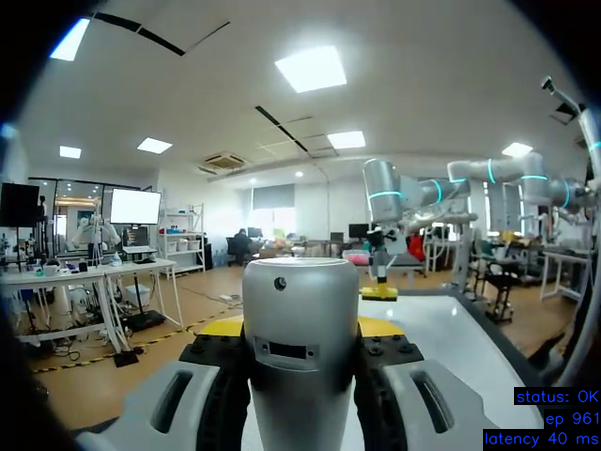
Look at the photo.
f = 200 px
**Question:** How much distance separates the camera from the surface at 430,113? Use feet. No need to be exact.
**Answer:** 7ft

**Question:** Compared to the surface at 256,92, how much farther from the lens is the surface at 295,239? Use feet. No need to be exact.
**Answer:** 11ft

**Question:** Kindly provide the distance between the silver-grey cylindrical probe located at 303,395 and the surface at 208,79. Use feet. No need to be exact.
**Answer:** 8ft

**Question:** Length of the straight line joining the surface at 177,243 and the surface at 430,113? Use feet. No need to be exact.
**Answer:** 18ft

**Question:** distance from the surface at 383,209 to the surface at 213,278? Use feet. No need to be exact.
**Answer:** 14ft

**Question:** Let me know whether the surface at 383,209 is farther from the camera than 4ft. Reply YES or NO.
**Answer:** NO

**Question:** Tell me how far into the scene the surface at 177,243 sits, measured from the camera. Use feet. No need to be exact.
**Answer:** 13ft

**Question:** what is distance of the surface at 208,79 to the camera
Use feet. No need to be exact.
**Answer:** 5ft

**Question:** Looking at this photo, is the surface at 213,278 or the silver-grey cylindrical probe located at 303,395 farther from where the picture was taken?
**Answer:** the surface at 213,278

